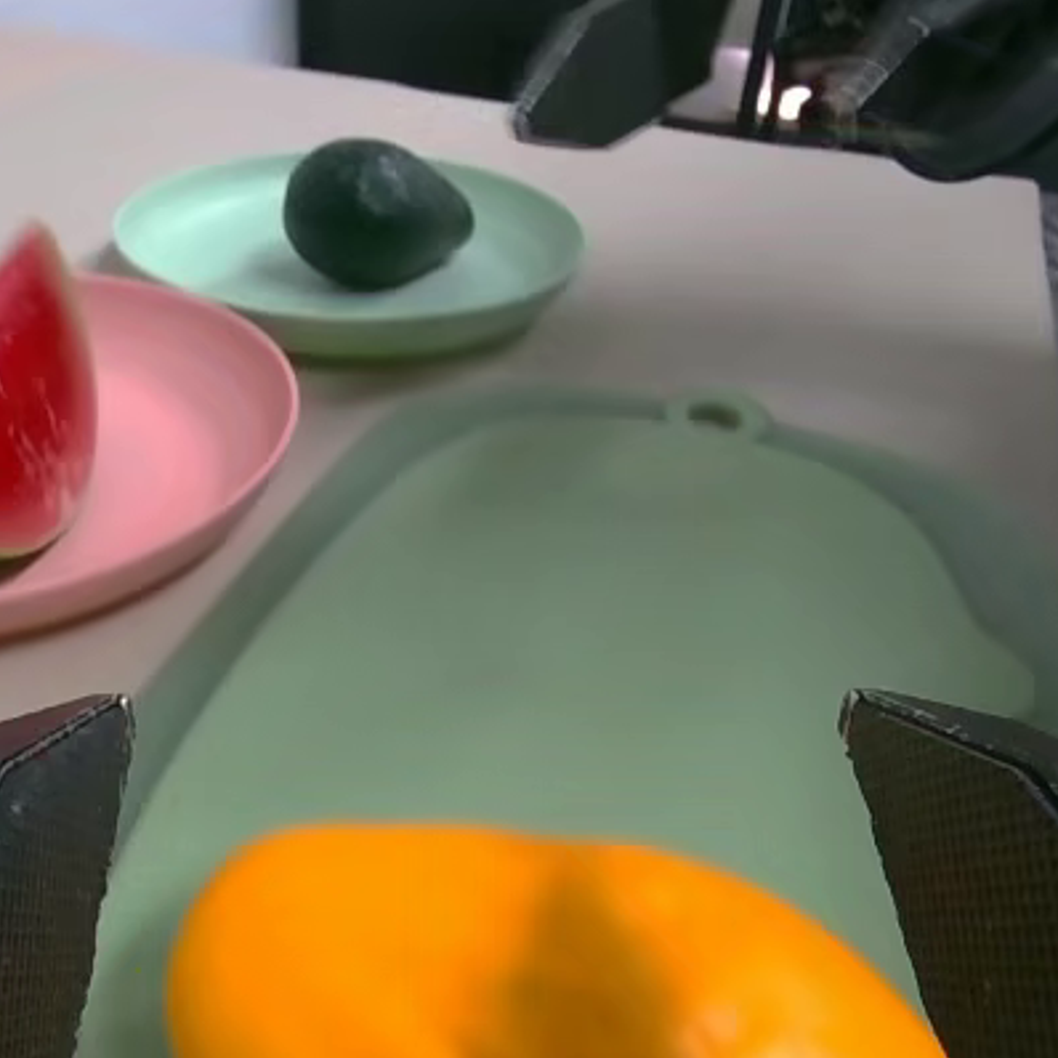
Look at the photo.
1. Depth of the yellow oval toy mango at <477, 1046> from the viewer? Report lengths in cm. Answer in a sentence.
The camera is separated from the yellow oval toy mango at <477, 1046> by 12.1 cm.
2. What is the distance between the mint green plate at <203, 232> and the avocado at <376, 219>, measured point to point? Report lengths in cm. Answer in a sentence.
The 3D distance between the mint green plate at <203, 232> and the avocado at <376, 219> comes to 9.9 cm.
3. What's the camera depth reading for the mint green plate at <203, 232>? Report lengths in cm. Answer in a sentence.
The picture puts the mint green plate at <203, 232> at a depth of 45.4 cm.
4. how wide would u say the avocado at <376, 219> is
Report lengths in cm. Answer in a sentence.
The avocado at <376, 219> has a width of 6.1 cm.
